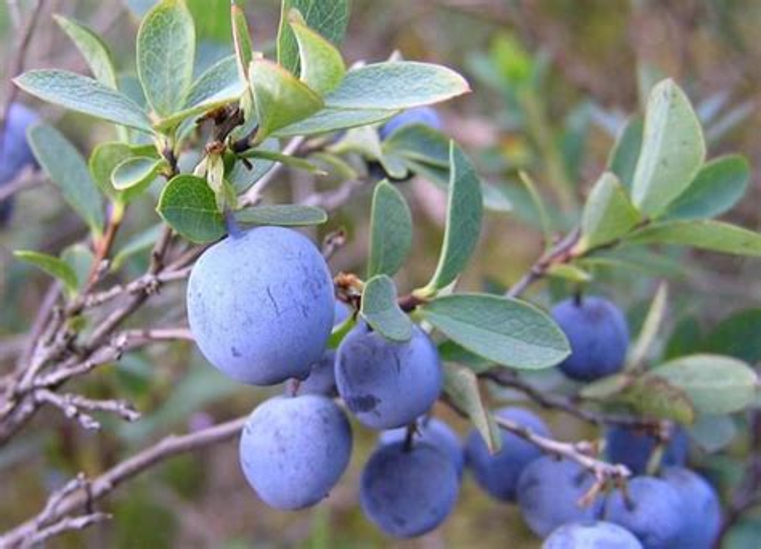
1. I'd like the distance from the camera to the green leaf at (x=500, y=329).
~5.0 inches.
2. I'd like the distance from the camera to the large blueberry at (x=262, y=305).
~4.3 inches.
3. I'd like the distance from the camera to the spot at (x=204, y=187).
~4.4 inches.
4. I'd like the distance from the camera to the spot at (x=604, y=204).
~5.6 inches.
